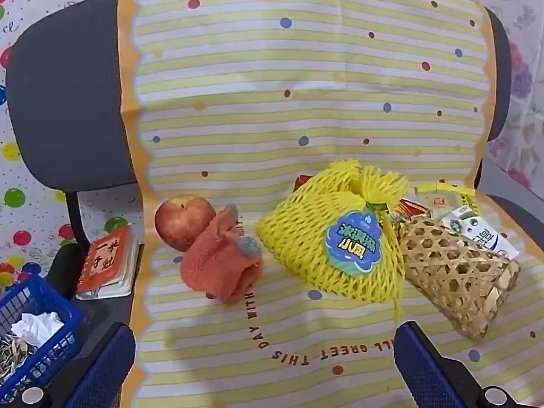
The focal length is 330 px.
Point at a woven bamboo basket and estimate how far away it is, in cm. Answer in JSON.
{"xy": [457, 272], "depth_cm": 27.9}
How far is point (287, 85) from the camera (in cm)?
38.2
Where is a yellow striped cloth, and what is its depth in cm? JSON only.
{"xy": [260, 113], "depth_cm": 39.4}
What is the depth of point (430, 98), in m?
0.423
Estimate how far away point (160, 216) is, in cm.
40.4
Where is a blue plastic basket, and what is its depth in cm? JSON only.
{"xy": [5, 347], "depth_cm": 26.1}
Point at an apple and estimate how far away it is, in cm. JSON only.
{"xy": [180, 219], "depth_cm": 39.8}
